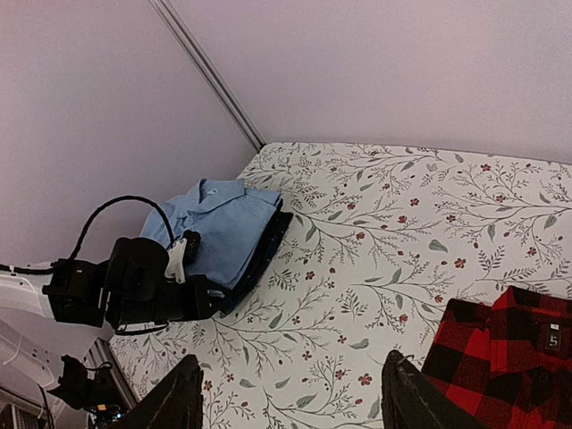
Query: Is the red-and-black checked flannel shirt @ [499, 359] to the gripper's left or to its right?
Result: right
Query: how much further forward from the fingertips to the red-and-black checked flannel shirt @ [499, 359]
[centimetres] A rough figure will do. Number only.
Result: 9
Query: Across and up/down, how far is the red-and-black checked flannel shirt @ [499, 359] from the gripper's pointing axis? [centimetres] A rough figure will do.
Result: right: 22, then down: 15
